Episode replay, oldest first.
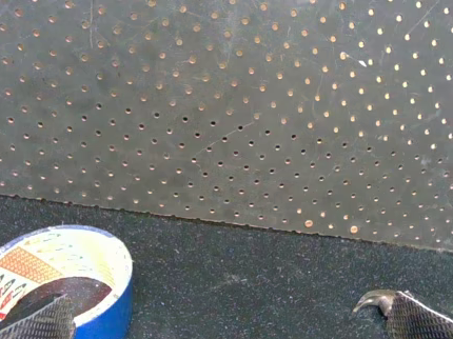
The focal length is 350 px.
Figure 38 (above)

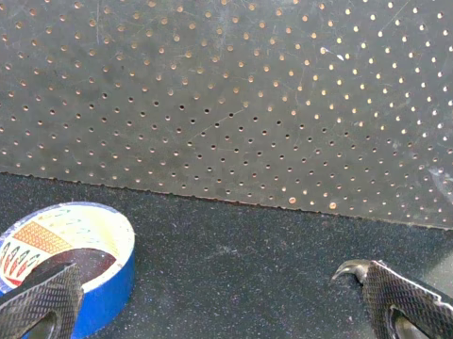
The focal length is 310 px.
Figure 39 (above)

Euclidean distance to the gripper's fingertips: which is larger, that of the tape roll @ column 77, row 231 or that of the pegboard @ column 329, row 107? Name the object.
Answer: pegboard
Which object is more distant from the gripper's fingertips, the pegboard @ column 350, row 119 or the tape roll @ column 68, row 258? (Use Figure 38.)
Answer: pegboard
